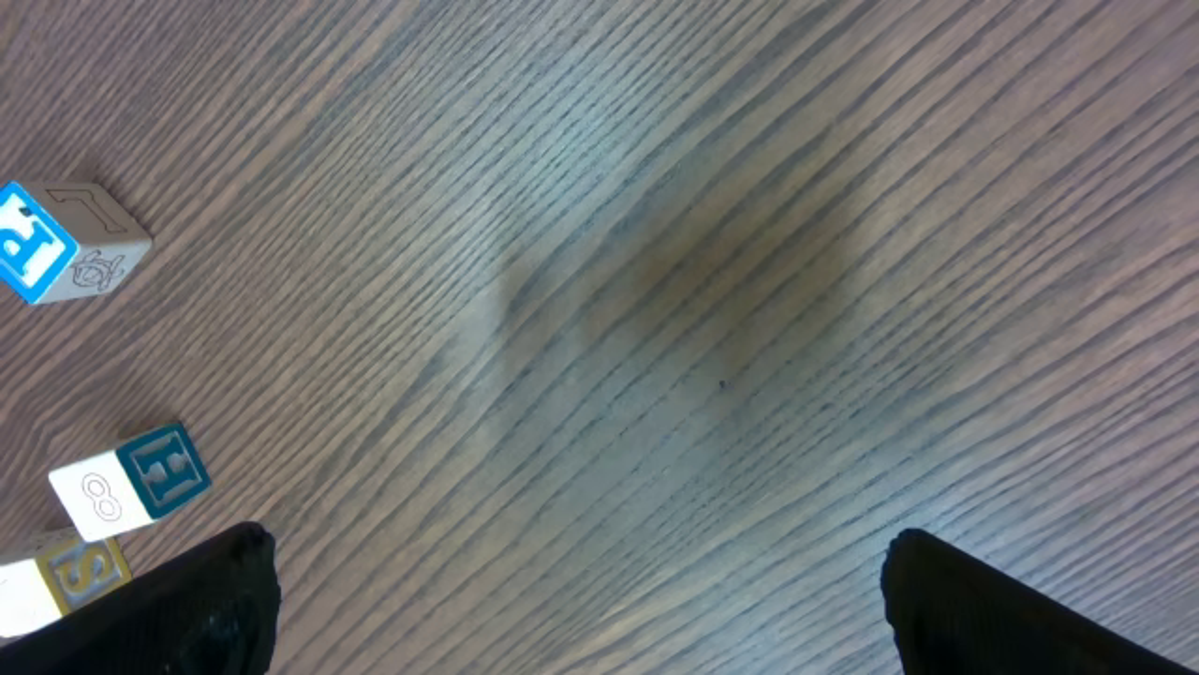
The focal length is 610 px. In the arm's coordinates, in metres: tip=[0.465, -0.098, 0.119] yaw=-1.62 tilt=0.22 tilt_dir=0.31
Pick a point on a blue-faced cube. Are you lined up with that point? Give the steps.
Blue-faced cube: at (72, 240)
Spot straight below the gripper: (623, 356)
Offset right in the image ≈ -0.186 m
Offset up in the image ≈ 0.040 m
Image right, in the arm's axes = (cos(yaw), sin(yaw)) = (cos(-1.62), sin(-1.62)) = (-0.049, -0.999)
Image up, in the arm's axes = (-sin(yaw), cos(yaw)) = (0.999, -0.049)
Move = offset right × image right + offset up × image up = -0.186 × (-0.049, -0.999) + 0.040 × (0.999, -0.049) = (0.049, 0.184) m
Goal = tip + move = (0.465, -0.098) + (0.049, 0.184) = (0.514, 0.086) m
Distance to move = √(0.049² + 0.184²) = 0.190 m
Lined up (within 0.02 m)? 0.190 ≥ 0.02, so no
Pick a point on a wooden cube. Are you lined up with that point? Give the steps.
Wooden cube: at (60, 570)
Spot straight below the gripper: (623, 356)
Offset right in the image ≈ -0.220 m
Offset up in the image ≈ -0.090 m
Image right, in the arm's axes = (cos(yaw), sin(yaw)) = (cos(-1.62), sin(-1.62)) = (-0.049, -0.999)
Image up, in the arm's axes = (-sin(yaw), cos(yaw)) = (0.999, -0.049)
Move = offset right × image right + offset up × image up = -0.220 × (-0.049, -0.999) + (-0.090) × (0.999, -0.049) = (-0.079, 0.224) m
Goal = tip + move = (0.465, -0.098) + (-0.079, 0.224) = (0.386, 0.126) m
Distance to move = √((-0.079)² + 0.224²) = 0.238 m
Lined up (within 0.02 m)? 0.238 ≥ 0.02, so no
